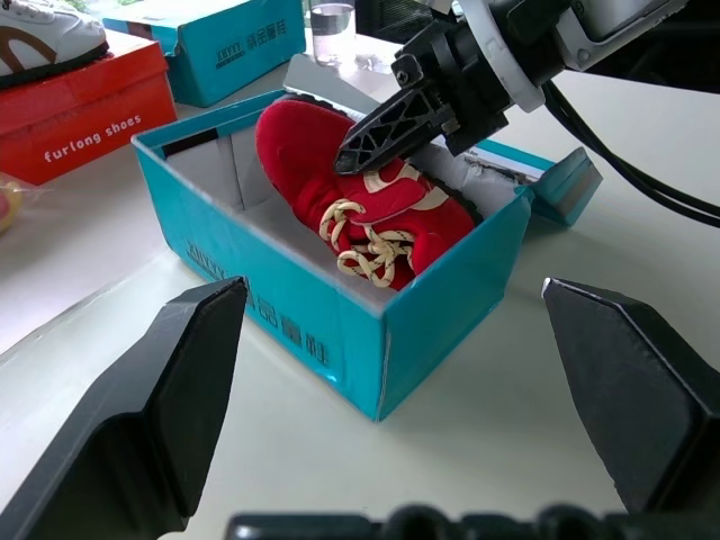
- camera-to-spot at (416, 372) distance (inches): 9
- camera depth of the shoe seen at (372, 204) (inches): 10
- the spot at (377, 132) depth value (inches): 9
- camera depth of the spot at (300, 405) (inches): 9
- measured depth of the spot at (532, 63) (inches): 8
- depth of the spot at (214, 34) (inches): 20
